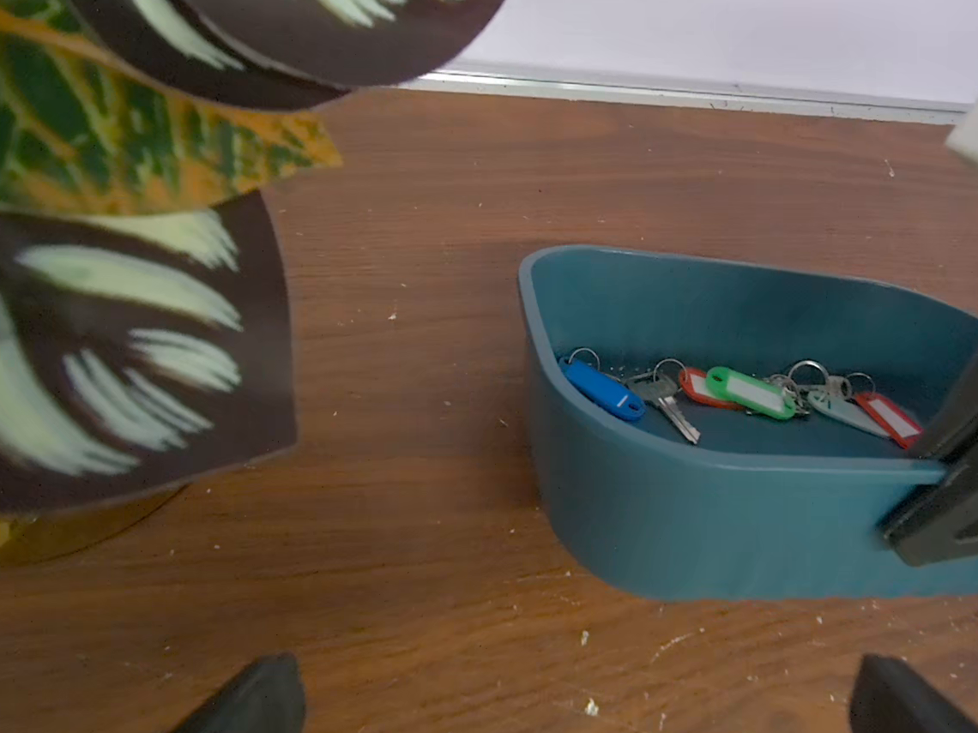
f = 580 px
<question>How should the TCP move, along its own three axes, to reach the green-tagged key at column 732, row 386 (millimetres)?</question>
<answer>85 mm to the right, 65 mm down, 189 mm forward</answer>
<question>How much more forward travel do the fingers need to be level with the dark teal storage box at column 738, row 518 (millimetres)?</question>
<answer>Approximately 63 mm</answer>
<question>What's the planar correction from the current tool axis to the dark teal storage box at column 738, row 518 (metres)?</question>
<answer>0.049 m to the right, 0.029 m down</answer>
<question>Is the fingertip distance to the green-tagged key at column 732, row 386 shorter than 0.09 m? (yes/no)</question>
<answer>No</answer>
